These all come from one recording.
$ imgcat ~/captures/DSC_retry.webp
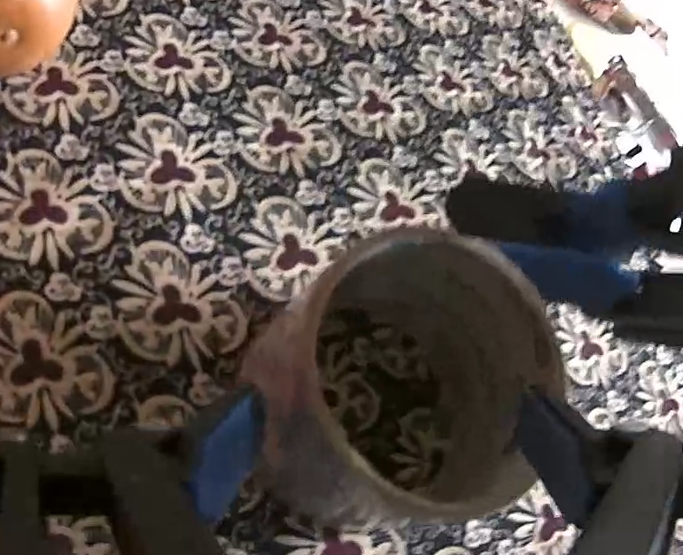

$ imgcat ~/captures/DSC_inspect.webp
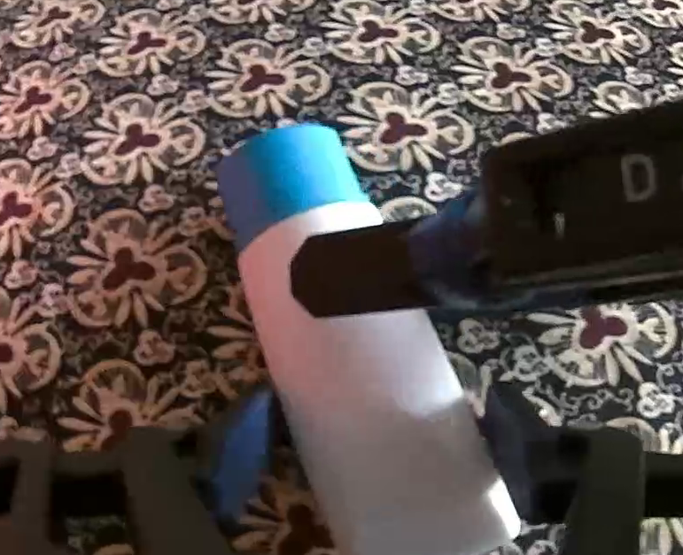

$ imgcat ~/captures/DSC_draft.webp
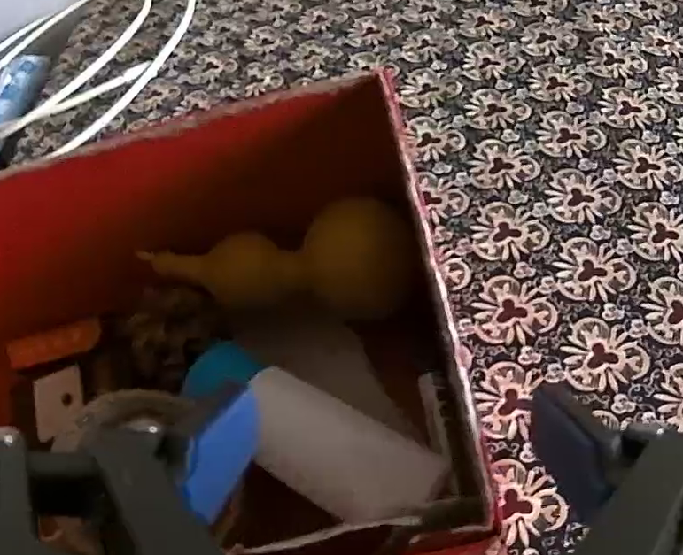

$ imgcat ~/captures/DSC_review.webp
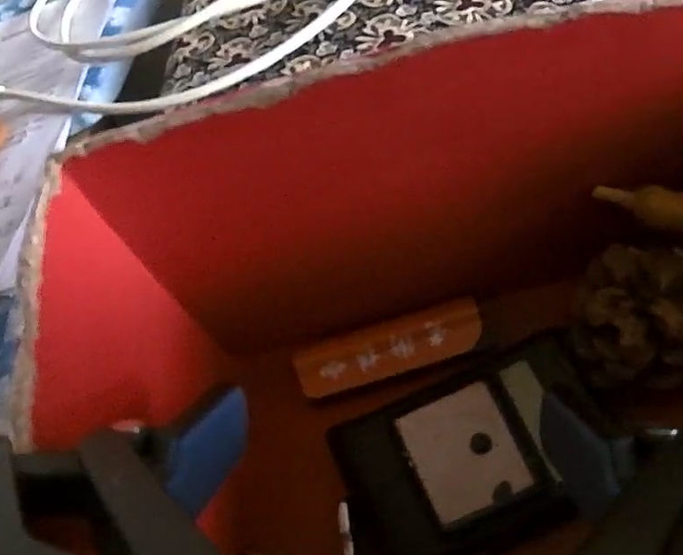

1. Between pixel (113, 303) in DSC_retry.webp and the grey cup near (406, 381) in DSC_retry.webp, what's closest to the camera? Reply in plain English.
It looks like pixel (113, 303) in DSC_retry.webp is nearer.
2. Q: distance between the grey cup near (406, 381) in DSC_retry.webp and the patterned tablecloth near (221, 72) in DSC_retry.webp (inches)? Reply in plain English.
Straight line: 5.5 inches.
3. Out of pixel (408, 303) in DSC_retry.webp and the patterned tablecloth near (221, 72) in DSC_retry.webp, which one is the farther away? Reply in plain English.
The patterned tablecloth near (221, 72) in DSC_retry.webp is further away.
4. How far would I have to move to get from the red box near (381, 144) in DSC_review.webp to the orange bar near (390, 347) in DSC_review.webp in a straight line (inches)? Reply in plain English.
Straight line: 3.5 inches.
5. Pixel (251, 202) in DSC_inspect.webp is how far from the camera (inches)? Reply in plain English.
That's 6.7 inches.
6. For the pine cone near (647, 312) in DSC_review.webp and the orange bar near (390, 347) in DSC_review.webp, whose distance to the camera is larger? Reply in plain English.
It would be the orange bar.
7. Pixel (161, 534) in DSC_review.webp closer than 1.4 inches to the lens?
No.
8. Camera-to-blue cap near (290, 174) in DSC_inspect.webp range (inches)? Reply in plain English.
It's roughly 6.7 inches from the lens.
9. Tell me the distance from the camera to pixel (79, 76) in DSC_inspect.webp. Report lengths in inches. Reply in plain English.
9.1 inches from the camera.
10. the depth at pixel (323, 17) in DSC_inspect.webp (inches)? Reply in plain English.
Estimated at 9.6 inches.
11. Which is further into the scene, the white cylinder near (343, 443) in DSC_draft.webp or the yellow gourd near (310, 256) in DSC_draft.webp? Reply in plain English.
The yellow gourd is deeper.
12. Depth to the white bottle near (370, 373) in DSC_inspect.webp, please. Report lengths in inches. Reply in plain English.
It's 5.6 inches away.
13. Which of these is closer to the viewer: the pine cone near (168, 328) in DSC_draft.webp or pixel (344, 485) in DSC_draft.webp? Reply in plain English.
Pixel (344, 485) in DSC_draft.webp is closer to the camera.
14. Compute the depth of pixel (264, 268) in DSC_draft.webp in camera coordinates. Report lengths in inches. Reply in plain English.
12.1 inches, roughly.
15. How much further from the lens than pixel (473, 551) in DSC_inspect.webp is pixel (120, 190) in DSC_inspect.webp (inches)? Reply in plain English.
Depth difference is 3.1 inches.
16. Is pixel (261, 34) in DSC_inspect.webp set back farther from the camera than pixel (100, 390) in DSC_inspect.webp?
Yes.
